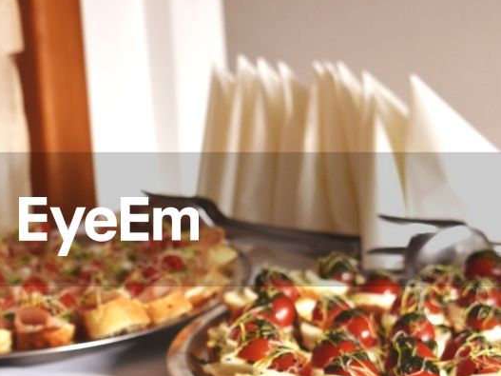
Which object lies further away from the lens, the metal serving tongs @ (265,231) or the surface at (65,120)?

the surface at (65,120)

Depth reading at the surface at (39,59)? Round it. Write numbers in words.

one hundred seventy-three centimetres

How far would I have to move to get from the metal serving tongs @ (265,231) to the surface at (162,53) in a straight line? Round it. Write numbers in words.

sixty-six centimetres

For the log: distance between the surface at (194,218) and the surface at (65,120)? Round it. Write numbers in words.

thirty-three centimetres

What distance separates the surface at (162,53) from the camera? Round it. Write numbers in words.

two hundred seven centimetres

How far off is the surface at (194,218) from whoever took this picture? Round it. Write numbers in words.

one hundred forty-seven centimetres

